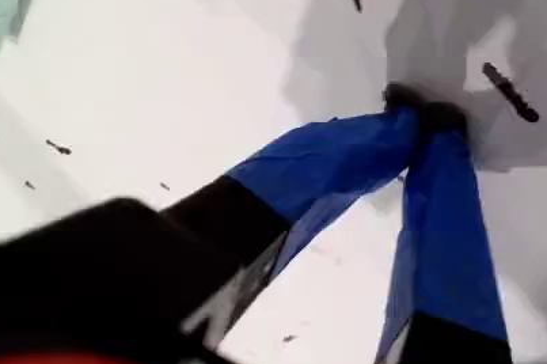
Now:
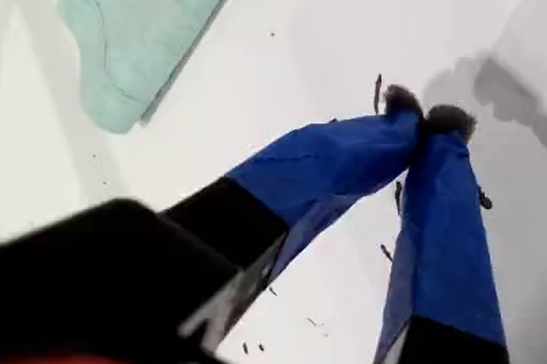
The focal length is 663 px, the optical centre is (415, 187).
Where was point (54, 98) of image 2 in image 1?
out of view
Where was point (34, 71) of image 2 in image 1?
out of view
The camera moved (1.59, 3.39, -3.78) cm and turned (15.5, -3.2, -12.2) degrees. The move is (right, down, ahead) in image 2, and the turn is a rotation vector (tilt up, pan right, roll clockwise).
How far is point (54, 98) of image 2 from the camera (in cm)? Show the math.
Same point in image 1: out of view, so can't triangulate
Depth by eye ≈ 34.0 cm
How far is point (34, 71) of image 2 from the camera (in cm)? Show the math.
Same point in image 1: out of view, so can't triangulate
Depth by eye ≈ 35.3 cm
